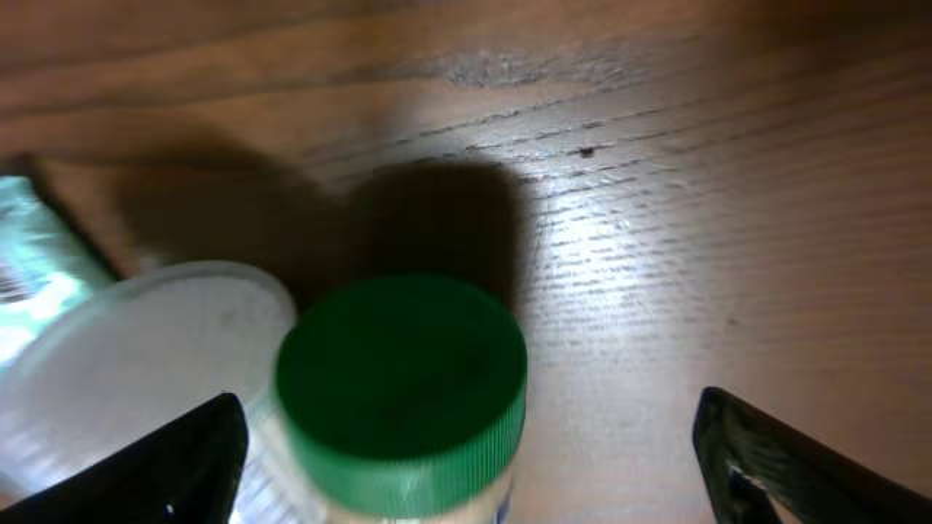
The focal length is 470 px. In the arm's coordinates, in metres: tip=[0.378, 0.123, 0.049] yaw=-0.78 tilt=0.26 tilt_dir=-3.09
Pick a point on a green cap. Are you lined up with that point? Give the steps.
Green cap: at (402, 364)
Spot straight below the gripper: (497, 260)
Offset right in the image ≈ -0.019 m
Offset up in the image ≈ -0.008 m
Image right, in the arm's axes = (cos(yaw), sin(yaw)) = (cos(-0.78), sin(-0.78)) = (0.711, -0.703)
Image up, in the arm's axes = (-sin(yaw), cos(yaw)) = (0.703, 0.711)
Move = offset right × image right + offset up × image up = -0.019 × (0.711, -0.703) + (-0.008) × (0.703, 0.711) = (-0.019, 0.008) m
New position = tip + move = (0.378, 0.123) + (-0.019, 0.008) = (0.359, 0.131) m
Length of the move = √((-0.019)² + 0.008²) = 0.021 m
Lined up (within 0.02 m)? 0.021 ≥ 0.02, so no
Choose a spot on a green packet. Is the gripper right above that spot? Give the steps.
Green packet: at (53, 268)
Spot straight below the gripper: (497, 260)
Offset right in the image ≈ -0.152 m
Offset up in the image ≈ -0.013 m
Image right, in the arm's axes = (cos(yaw), sin(yaw)) = (cos(-0.78), sin(-0.78)) = (0.711, -0.703)
Image up, in the arm's axes = (-sin(yaw), cos(yaw)) = (0.703, 0.711)
Move = offset right × image right + offset up × image up = -0.152 × (0.711, -0.703) + (-0.013) × (0.703, 0.711) = (-0.117, 0.098) m
New position = tip + move = (0.378, 0.123) + (-0.117, 0.098) = (0.261, 0.221) m
Length of the move = √((-0.117)² + 0.098²) = 0.153 m
Lined up (within 0.02 m)? 0.153 ≥ 0.02, so no
